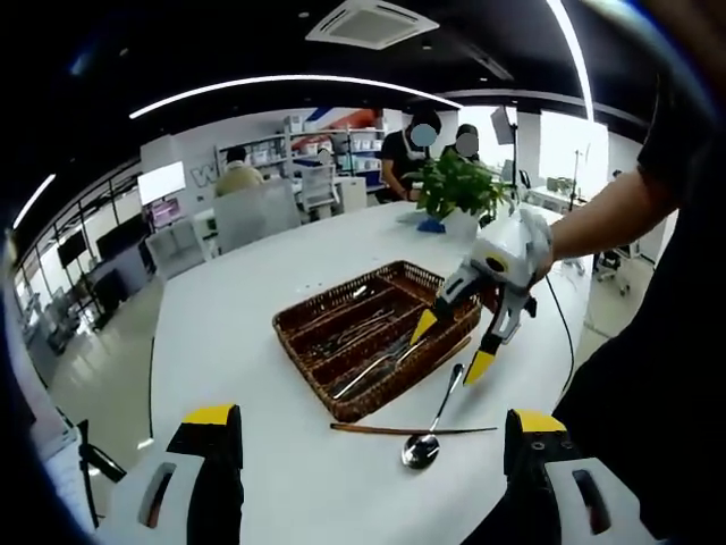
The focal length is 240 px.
> How much farther away does the surface at x=430, y=165 sit than the surface at x=193, y=416?
A) 107.9 cm
B) 69.2 cm
B) 69.2 cm
> How much farther away does the surface at x=470, y=114 sit than the surface at x=504, y=303?
A) 753.5 cm
B) 179.5 cm
C) 367.8 cm
C) 367.8 cm
> How much farther away does the surface at x=534, y=135 sit than the surface at x=513, y=342?
A) 818.1 cm
B) 476.8 cm
C) 1403.8 cm
D) 277.9 cm
D) 277.9 cm
> Depth estimate for the surface at x=266, y=451, please.
A) 14.3 cm
B) 25.5 cm
B) 25.5 cm
